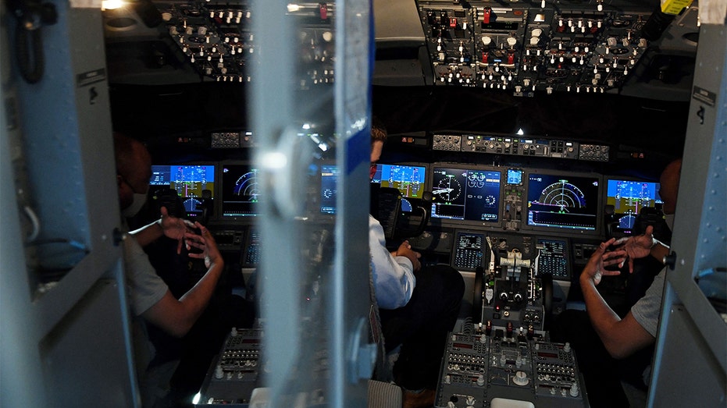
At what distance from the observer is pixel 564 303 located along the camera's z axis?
420cm

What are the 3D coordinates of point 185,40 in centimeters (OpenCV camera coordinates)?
(-111, -102, 393)

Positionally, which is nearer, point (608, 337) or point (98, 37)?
point (98, 37)

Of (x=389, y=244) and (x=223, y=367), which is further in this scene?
(x=389, y=244)

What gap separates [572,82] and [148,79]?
3.02 m

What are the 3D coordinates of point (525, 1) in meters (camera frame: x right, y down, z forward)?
(0.84, -1.05, 3.27)

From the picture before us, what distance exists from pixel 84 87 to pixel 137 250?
106 cm

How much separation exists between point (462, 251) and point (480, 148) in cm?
73

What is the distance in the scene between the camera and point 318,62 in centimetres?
85

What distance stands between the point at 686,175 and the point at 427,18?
215cm

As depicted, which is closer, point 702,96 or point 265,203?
point 265,203

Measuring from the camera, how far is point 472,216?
14.8 ft

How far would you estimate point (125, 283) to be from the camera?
1787 millimetres

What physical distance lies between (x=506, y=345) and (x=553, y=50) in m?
1.88

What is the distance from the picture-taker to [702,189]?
162 cm

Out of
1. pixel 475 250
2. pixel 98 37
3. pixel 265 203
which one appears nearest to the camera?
pixel 265 203

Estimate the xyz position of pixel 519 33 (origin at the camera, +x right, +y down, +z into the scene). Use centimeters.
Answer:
(91, -100, 368)

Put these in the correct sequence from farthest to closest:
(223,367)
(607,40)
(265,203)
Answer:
(607,40), (223,367), (265,203)

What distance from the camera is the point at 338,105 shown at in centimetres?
83

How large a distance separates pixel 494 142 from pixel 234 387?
2.62 meters

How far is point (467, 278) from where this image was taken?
4.28 m

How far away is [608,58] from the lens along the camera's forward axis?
12.9ft

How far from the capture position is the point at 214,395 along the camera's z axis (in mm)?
2402
